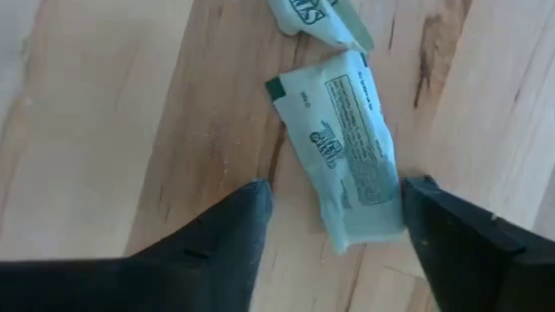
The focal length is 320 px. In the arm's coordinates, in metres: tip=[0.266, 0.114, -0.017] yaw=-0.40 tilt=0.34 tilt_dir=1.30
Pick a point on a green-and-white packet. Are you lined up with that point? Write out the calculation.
Green-and-white packet: pixel (348, 153)
Where the gripper would land: (339, 188)
Gap right in the picture ≈ 0.003 m
Gap up in the picture ≈ 0.012 m
Picture right, in the arm's axes = (cos(yaw), sin(yaw)) = (cos(-0.40), sin(-0.40)) = (0.921, -0.389)
Picture up, in the arm's axes = (-sin(yaw), cos(yaw)) = (0.389, 0.921)
Move = gap right × picture right + gap up × picture up = 0.003 × (0.921, -0.389) + 0.012 × (0.389, 0.921) = (0.007, 0.010) m
Target = tip + move = (0.266, 0.114) + (0.007, 0.010) = (0.273, 0.124) m
Distance to move = √(0.007² + 0.010²) = 0.012 m
Lined up (within 0.02 m)? 0.012 < 0.02, so yes
